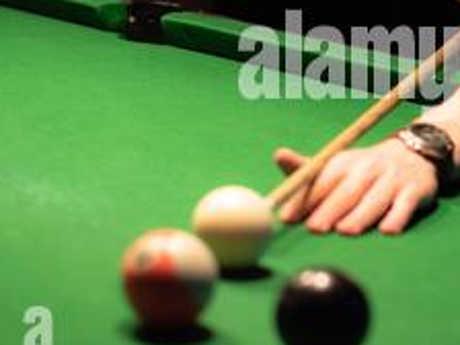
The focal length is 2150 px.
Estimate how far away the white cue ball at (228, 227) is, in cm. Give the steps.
Opposite edges: (190, 225), (275, 225)
Physical size ≈ 5.8 cm
Apparent size = 275 − 190 = 85 px
Depth = focal length × physical size / apparent size = 2150 × 5.8 / 85 = 146.7 cm
